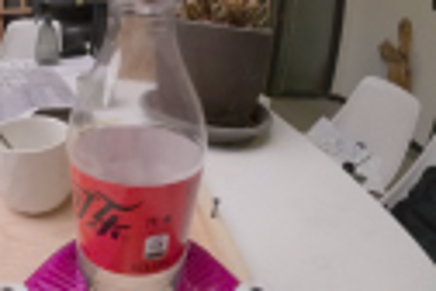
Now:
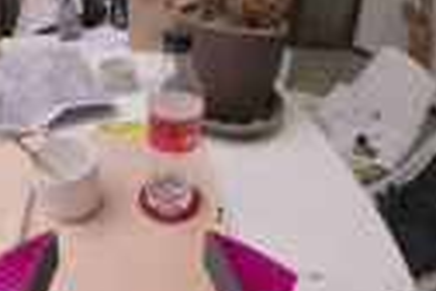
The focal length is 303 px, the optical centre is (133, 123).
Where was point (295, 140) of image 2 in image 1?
[287, 148]
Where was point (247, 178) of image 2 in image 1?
[239, 180]
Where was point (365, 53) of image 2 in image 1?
[342, 99]
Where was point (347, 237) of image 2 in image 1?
[361, 233]
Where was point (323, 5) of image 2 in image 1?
[300, 54]
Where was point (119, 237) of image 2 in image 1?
hidden
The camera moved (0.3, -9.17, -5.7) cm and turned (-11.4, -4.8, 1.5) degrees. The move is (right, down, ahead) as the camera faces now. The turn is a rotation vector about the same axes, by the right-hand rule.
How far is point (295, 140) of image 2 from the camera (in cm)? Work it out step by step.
Match in image 1: (287, 148)
Lens distortion: too large to triangulate
Estimated depth ≈ 53.6 cm
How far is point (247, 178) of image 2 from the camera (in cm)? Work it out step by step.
Match in image 1: (239, 180)
Lens distortion: too large to triangulate
Estimated depth ≈ 45.7 cm
